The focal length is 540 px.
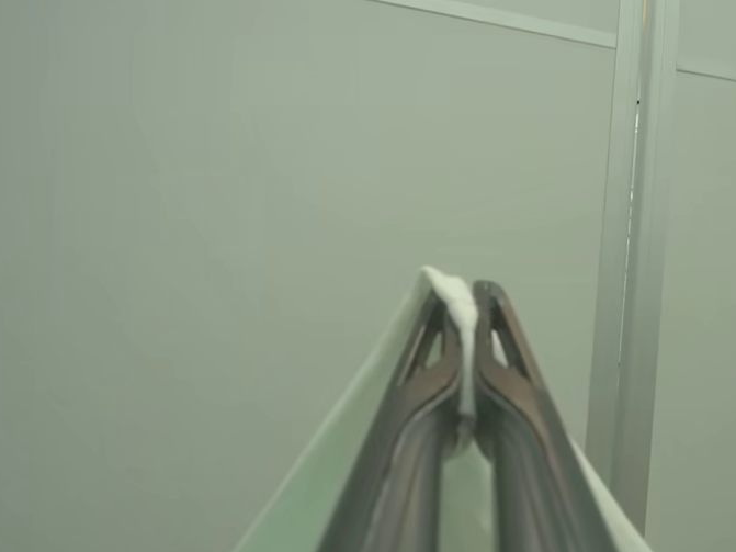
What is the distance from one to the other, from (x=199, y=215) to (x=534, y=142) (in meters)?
0.317

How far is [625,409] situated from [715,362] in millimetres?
111

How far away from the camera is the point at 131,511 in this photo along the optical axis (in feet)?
1.571

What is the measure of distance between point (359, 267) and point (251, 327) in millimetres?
107

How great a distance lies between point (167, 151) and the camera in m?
0.503

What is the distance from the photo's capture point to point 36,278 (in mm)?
494

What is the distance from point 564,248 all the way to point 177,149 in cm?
36.5

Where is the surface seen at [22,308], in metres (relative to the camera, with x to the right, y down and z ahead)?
(-0.289, 0.028, 0.492)

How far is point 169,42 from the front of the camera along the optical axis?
1.684 feet

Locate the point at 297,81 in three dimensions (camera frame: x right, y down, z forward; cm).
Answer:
(-6.3, -18.0, 50.7)

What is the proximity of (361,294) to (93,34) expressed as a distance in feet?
1.111

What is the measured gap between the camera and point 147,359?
1.598ft

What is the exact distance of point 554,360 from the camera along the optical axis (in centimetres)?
48.0

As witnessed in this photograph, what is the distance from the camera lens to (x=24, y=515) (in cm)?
48.0

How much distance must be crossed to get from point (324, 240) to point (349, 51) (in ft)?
0.600

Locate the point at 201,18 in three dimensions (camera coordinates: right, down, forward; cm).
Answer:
(-15.2, -23.8, 51.5)

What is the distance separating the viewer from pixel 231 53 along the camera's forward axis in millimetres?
511

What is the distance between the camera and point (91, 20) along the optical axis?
0.517 m
